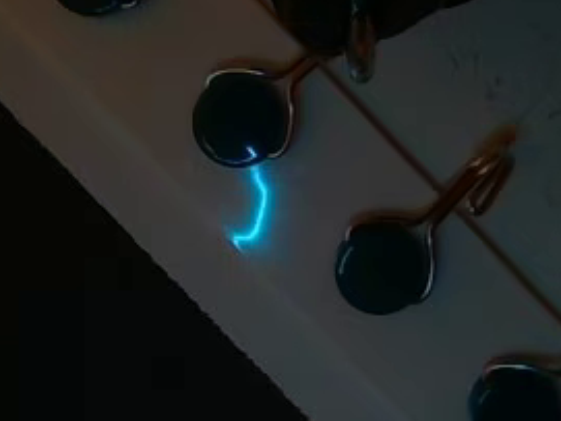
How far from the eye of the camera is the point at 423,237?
0.577 feet

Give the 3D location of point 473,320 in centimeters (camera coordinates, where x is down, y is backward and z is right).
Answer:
(2.4, -18.3, 4.2)

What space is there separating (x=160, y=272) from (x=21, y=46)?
6.0 cm

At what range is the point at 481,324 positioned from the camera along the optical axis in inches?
7.20

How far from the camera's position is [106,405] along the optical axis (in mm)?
202

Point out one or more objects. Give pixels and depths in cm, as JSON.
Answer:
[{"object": "hook cap", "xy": [239, 117], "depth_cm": 17.3}]

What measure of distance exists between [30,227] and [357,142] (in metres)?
0.079

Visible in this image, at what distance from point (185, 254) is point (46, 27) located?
0.193 ft

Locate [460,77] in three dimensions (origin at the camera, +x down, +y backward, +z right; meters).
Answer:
(-0.027, -0.168, 0.037)

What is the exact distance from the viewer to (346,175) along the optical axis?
17.7 centimetres

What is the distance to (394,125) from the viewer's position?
17.3cm

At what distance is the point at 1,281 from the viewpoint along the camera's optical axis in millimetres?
197

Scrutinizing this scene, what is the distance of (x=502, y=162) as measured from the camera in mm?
173

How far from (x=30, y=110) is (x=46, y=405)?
72mm

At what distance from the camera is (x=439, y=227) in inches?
6.98
